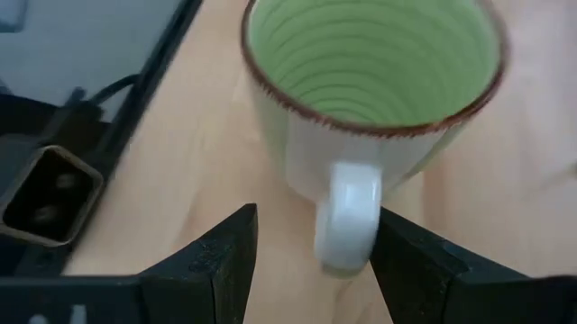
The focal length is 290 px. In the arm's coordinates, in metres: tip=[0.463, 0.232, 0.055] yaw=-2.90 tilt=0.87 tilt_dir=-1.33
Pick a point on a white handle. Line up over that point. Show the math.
White handle: at (347, 216)
Spot straight below the gripper: (304, 250)
Gap right in the image ~ 0.007 m
Gap up in the image ~ -0.010 m, after correcting for the viewing angle (in raw pixels, the point is above the landing spot)
Image right, in the arm's axes = (cos(yaw), sin(yaw)) = (cos(-2.90), sin(-2.90)) = (-0.971, -0.239)
Image up, in the arm's axes = (-sin(yaw), cos(yaw)) = (0.239, -0.971)
Move = gap right * image right + gap up * image up = 0.007 * (-0.971, -0.239) + (-0.010) * (0.239, -0.971) = (-0.009, 0.008) m
New position = tip + move = (0.463, 0.232) + (-0.009, 0.008) = (0.454, 0.240) m
Distance to move = sqrt((-0.009)**2 + 0.008**2) = 0.012 m
Lined up before the move (within 0.02 m)? 0.012 < 0.02, so yes
